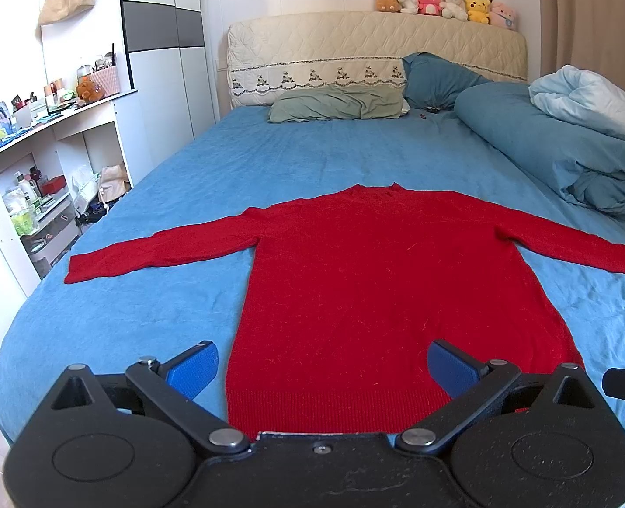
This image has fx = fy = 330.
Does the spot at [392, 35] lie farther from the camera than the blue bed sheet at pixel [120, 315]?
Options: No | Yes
Yes
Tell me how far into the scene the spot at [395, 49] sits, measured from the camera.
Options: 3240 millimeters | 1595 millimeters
1595 millimeters
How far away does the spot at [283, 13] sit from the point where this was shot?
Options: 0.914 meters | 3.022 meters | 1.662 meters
1.662 meters
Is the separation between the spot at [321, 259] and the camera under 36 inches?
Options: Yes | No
Yes
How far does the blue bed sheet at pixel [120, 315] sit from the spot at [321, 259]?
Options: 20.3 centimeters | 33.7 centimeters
33.7 centimeters
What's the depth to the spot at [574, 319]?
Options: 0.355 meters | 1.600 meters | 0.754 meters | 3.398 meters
0.355 meters
